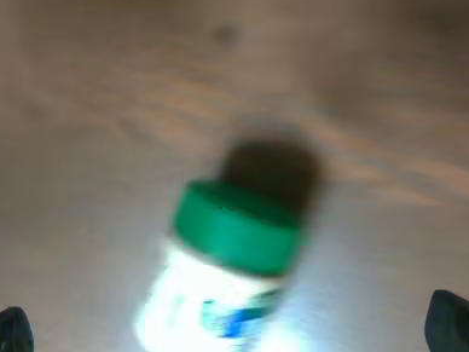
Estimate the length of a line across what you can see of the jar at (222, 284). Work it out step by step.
True size ≈ 6.1 cm
Endpoints: (163, 262), (275, 304)
Size in the image = √((275 - 163)² + (304 - 262)²) = 120 px
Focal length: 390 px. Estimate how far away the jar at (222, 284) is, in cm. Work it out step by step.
Depth = focal length · true size / size in the image = 390 · 6.1 / 120 = 19.8 cm
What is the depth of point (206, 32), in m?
0.240
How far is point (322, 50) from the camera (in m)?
0.221
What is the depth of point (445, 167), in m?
0.206
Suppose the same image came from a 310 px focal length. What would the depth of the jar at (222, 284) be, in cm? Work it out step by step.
Depth = focal length · true size / size in the image = 310 · 6.1 / 120 = 15.8 cm
